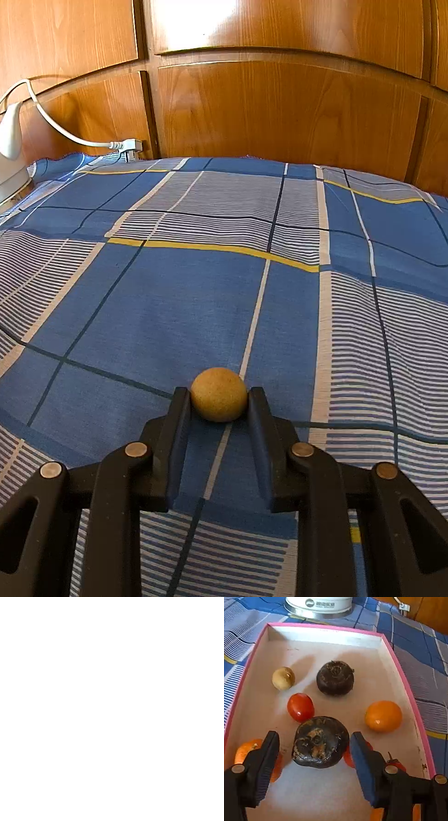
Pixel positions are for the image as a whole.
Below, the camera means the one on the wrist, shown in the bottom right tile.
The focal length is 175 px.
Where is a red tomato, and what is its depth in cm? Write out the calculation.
Position in the image: (300, 707)
Edges: (288, 713), (312, 701)
Size in pixels = sqrt((312 - 288)**2 + (713 - 701)**2) = 27 px
Physical size ~ 2.6 cm
Distance from the camera = focal length * physical size / size in pixels = 175 * 2.6 / 27 = 16.9 cm
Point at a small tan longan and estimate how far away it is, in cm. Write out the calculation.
Position in the image: (283, 677)
Edges: (283, 666), (283, 690)
Size in pixels = 690 - 666 = 24 px
Physical size ~ 2.6 cm
Distance from the camera = focal length * physical size / size in pixels = 175 * 2.6 / 24 = 19.0 cm
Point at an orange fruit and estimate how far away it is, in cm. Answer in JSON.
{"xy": [383, 720], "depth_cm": 15.9}
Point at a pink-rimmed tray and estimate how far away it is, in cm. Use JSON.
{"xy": [394, 683], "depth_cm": 21.6}
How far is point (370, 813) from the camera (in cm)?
12.1
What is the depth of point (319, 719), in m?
0.15
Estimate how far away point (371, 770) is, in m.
0.08
